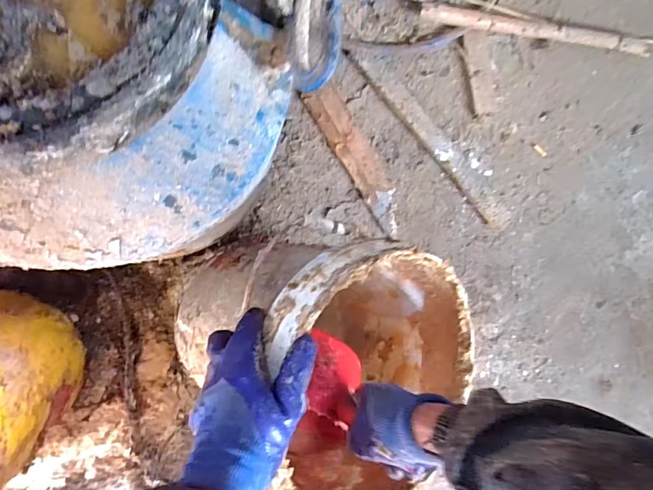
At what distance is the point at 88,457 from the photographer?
2.476 feet

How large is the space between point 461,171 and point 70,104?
754 millimetres

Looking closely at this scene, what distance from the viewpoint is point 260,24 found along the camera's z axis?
32.8 cm

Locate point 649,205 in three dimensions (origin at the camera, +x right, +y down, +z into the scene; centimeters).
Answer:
(72.9, -8.8, 95.7)

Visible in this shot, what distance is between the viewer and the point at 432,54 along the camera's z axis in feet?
2.797

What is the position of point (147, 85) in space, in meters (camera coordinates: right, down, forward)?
(-0.102, -0.091, 0.241)

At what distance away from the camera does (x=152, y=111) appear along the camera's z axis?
26.7 centimetres

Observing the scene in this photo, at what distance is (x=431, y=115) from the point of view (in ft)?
2.851

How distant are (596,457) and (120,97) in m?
0.364

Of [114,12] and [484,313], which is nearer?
[114,12]

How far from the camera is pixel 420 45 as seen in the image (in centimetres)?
84.1

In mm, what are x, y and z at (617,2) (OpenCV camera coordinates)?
(647, -540, 942)

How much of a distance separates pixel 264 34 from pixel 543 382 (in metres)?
0.895

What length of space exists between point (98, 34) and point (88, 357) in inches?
26.63

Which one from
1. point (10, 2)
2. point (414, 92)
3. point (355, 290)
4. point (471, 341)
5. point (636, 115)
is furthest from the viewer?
point (636, 115)

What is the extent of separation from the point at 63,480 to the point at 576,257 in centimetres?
109.7

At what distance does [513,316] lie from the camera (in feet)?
2.927

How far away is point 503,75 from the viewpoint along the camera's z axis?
34.85 inches

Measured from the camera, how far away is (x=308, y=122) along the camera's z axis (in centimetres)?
82.7

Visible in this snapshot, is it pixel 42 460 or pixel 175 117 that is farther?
pixel 42 460

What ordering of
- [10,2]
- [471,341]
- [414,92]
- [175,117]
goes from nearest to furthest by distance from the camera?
[10,2] → [175,117] → [471,341] → [414,92]

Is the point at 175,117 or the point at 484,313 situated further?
the point at 484,313

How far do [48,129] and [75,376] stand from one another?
59.5cm
